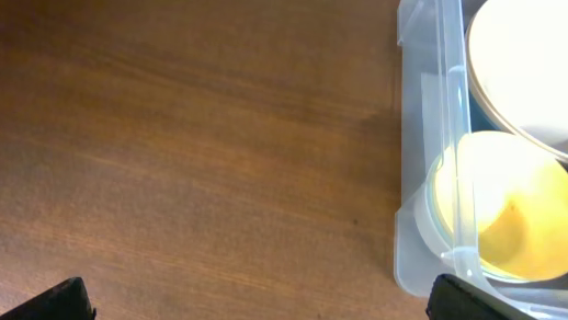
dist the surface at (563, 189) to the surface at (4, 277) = 0.46 m
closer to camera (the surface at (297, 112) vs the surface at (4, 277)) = the surface at (4, 277)
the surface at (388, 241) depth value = 0.33 m
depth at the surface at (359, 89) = 0.39 m
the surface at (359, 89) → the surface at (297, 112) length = 0.08 m
